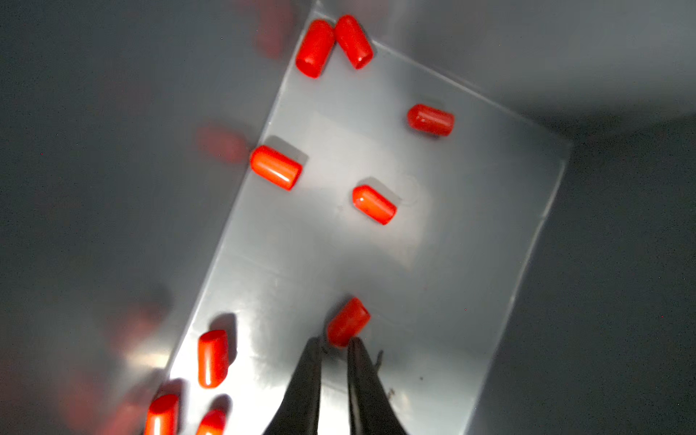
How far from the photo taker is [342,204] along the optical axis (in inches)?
4.02

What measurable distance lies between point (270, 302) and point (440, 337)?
0.244 feet

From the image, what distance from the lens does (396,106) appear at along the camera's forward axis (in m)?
0.103

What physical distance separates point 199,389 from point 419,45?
0.157 metres

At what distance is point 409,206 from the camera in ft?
0.341

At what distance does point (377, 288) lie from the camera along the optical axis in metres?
0.103

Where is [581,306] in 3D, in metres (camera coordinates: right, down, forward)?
(0.089, 0.031, 0.088)

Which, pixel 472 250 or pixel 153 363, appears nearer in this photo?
pixel 153 363

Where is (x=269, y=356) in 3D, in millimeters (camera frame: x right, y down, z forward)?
(-28, 55, 101)

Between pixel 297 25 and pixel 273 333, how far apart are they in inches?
4.52

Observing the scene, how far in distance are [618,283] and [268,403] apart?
0.135 metres

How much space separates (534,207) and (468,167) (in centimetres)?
3.6

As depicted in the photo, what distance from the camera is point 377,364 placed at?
0.258ft

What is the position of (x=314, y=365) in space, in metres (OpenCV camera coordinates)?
(-0.008, 0.046, 0.079)

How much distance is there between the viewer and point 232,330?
100 mm

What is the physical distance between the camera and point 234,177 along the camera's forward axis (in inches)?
3.61

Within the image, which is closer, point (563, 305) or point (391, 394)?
point (391, 394)

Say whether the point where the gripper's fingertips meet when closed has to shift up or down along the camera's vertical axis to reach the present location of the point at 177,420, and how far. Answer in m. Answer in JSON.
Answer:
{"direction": "down", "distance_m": 0.028}

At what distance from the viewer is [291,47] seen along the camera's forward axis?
0.096m

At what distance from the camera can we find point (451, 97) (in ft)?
0.346

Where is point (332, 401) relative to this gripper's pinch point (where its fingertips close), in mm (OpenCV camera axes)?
(-3, 23, 8)

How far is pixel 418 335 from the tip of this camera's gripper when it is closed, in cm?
3.6

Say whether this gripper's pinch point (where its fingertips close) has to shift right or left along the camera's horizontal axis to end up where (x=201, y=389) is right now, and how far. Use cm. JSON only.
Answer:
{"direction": "left", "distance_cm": 5.6}

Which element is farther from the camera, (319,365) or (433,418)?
(433,418)

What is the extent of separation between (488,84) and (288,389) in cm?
12.7
